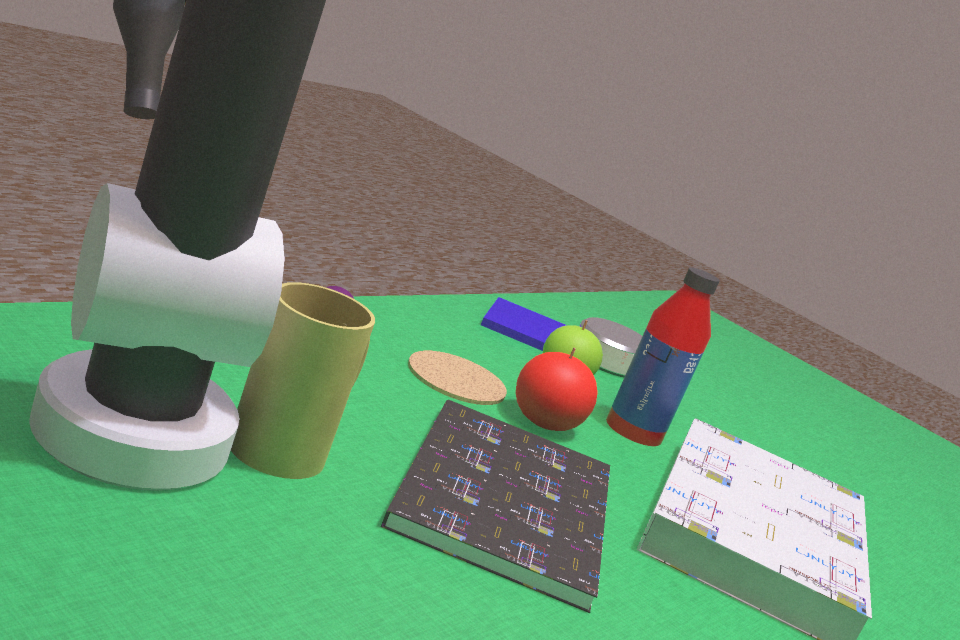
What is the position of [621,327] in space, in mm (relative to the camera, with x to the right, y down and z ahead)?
(159, 8, 1215)

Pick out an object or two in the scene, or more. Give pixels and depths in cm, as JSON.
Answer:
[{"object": "book", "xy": [506, 504], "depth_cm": 77.0}]

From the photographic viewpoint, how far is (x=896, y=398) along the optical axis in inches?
179.35

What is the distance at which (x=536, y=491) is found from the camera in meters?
0.806

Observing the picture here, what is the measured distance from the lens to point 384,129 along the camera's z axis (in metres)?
6.054

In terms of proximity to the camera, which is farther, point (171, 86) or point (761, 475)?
point (761, 475)

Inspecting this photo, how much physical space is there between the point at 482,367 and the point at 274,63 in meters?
0.493

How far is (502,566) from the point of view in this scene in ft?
2.308

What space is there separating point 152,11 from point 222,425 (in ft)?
1.401

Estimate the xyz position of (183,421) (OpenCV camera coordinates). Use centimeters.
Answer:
(-18.4, 6.3, 67.0)

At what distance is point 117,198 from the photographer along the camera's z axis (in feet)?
2.020

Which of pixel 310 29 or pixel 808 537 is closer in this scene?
pixel 310 29

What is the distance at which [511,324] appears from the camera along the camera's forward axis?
1168 millimetres

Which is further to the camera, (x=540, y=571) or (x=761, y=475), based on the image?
(x=761, y=475)

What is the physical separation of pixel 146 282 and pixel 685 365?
0.534 m

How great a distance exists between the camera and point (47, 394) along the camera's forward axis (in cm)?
64.7

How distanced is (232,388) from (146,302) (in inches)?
8.37

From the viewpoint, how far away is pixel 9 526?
574mm
